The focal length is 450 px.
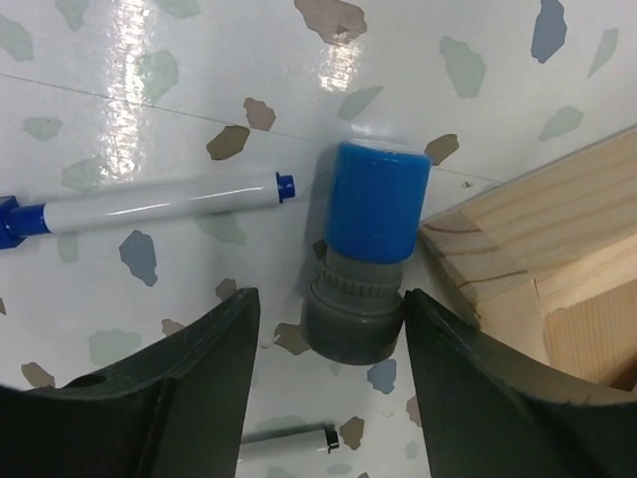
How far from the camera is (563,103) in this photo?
0.470 feet

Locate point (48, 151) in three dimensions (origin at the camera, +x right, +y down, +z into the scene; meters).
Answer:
(-0.078, -0.025, 0.130)

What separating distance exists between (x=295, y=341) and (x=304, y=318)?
29mm

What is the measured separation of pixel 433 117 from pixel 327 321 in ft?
0.235

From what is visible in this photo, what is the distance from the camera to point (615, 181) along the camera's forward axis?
12.3cm

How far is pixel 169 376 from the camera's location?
7.8 cm

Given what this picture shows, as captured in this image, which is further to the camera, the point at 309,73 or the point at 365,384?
the point at 365,384

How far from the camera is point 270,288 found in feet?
0.516

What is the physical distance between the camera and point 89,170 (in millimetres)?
134

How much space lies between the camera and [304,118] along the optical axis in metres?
0.135

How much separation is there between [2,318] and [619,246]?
0.184 meters

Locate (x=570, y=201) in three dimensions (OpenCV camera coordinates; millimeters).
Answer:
(71, -11, 123)

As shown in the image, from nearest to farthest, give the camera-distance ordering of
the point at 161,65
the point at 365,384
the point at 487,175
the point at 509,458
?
the point at 509,458 < the point at 161,65 < the point at 487,175 < the point at 365,384

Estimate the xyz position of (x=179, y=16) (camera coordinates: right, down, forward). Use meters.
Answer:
(-0.037, -0.060, 0.121)

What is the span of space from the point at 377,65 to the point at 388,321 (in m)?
0.076

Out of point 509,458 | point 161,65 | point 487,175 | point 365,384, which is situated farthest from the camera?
point 365,384

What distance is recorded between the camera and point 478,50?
0.438 ft

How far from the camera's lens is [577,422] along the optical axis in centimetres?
4.5

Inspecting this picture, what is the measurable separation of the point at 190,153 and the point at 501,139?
3.92 inches

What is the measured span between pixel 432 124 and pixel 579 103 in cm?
5.1

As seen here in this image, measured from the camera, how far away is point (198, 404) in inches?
3.43

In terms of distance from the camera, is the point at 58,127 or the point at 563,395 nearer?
the point at 563,395

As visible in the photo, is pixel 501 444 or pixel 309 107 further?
pixel 309 107
